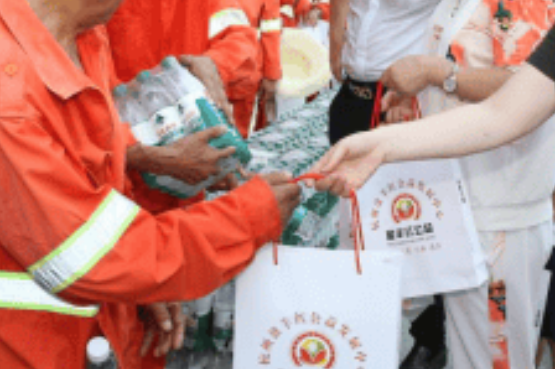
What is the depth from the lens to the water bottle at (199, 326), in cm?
389.5
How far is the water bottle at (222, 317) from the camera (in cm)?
386.9
